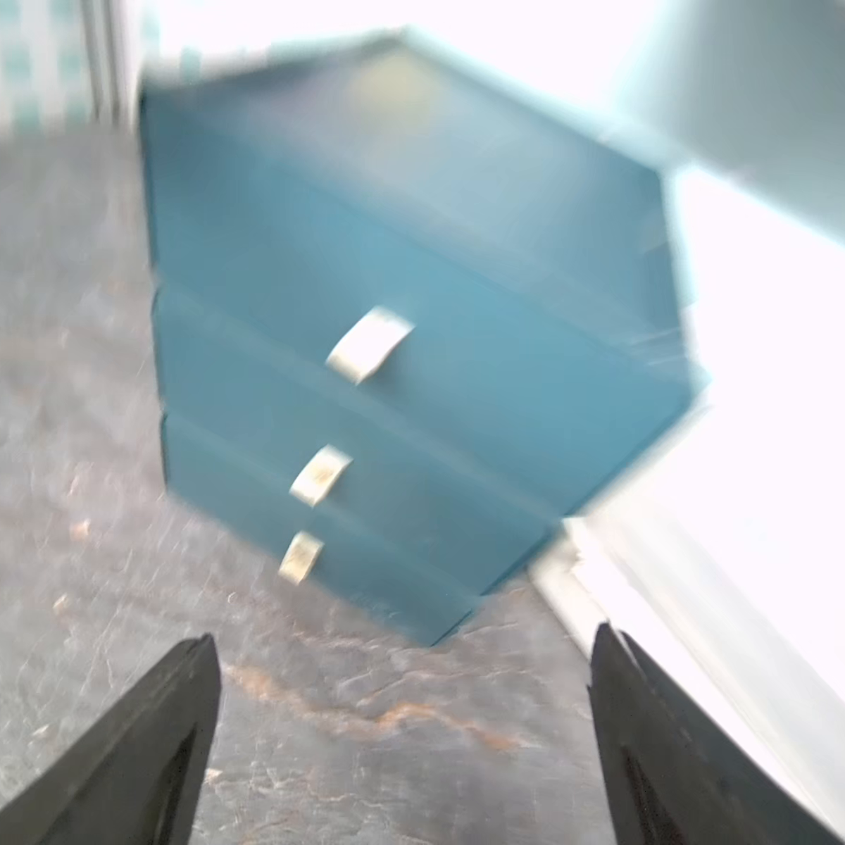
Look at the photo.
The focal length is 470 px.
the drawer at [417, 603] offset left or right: right: 1.0cm
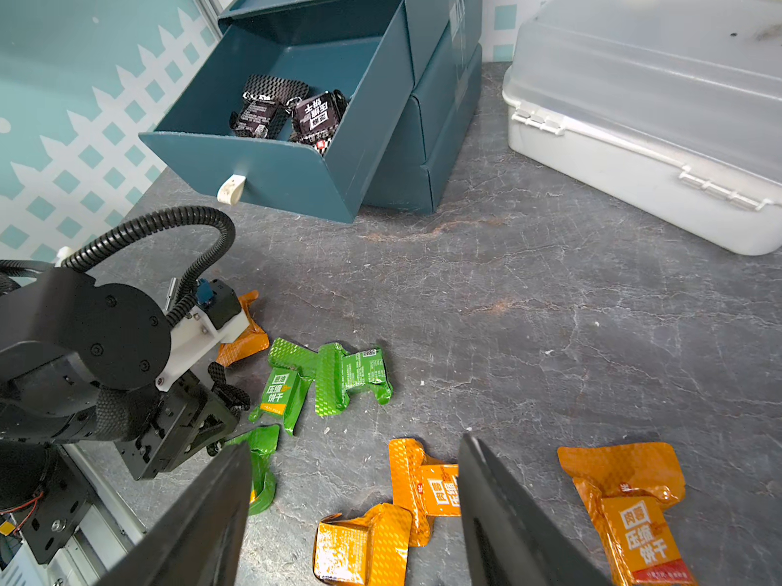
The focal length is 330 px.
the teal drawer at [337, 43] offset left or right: left: 1.4cm
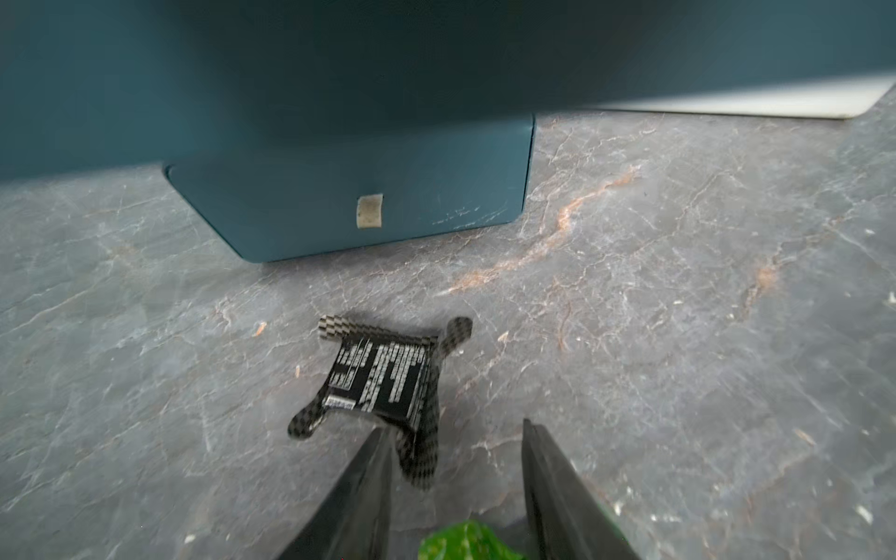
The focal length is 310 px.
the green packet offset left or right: right: 0.5cm
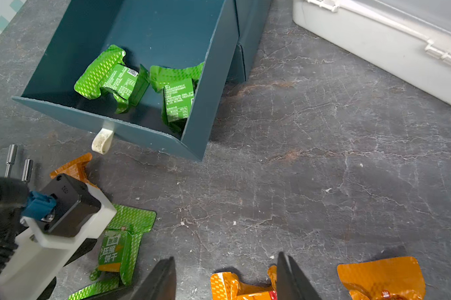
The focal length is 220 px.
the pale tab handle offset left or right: left: 11.5cm
